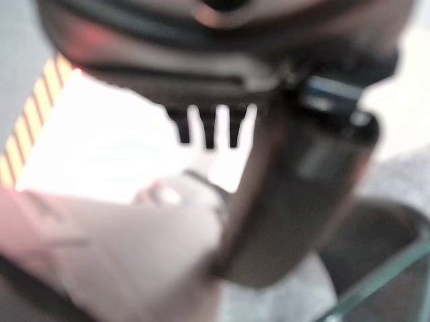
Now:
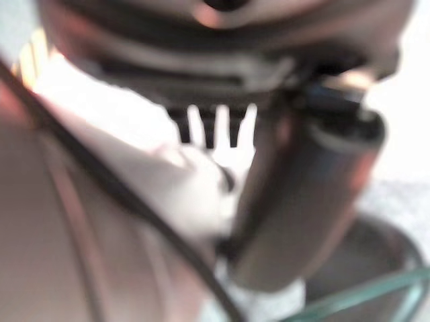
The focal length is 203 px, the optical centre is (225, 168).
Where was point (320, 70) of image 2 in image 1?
on the gripper
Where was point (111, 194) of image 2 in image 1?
moved
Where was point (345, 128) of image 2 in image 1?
on the gripper
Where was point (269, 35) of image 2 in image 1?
on the gripper
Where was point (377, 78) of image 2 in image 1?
on the gripper
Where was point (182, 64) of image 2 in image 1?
on the gripper
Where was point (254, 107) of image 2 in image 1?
on the gripper
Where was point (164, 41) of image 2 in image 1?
on the gripper
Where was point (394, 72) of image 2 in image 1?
on the gripper
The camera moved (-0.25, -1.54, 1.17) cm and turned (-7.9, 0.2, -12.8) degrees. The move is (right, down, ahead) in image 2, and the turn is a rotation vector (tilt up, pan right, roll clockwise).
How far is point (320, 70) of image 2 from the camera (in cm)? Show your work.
In image 1: it moves with the camera, so can't triangulate
Depth by eye: about 4.7 cm
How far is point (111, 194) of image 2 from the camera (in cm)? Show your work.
In image 1: it moved, so can't triangulate
Depth by eye: about 7.6 cm
